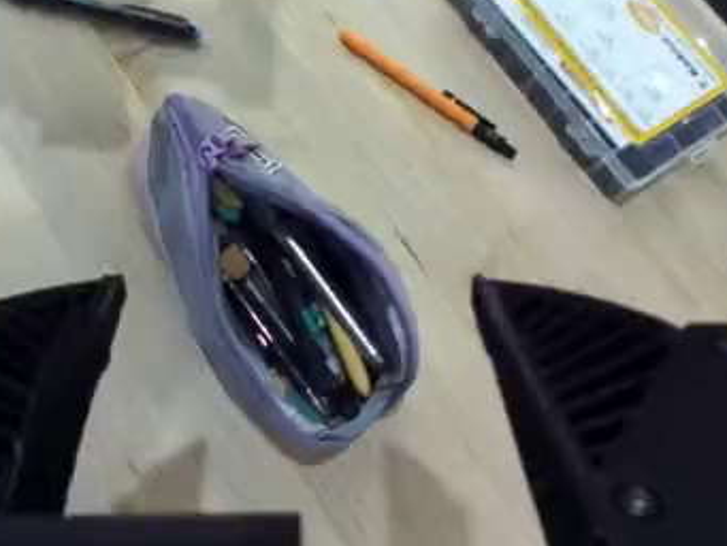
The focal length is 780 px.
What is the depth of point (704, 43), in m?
0.534
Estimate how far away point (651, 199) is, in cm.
52.8
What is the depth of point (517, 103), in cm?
54.3
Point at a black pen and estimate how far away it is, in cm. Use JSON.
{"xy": [137, 18], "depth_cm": 52.3}
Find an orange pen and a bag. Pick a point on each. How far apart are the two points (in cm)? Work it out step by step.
Orange pen: at (440, 99), depth ~ 52.8 cm
Bag: at (199, 152), depth ~ 40.3 cm
Offset across the image ~ 15.6 cm
Depth offset = 52.8 - 40.3 = 12.5 cm
Total distance = sqrt(offset across the image**2 + depth offset**2) = sqrt(15.6**2 + 12.5**2) = 20.0 cm
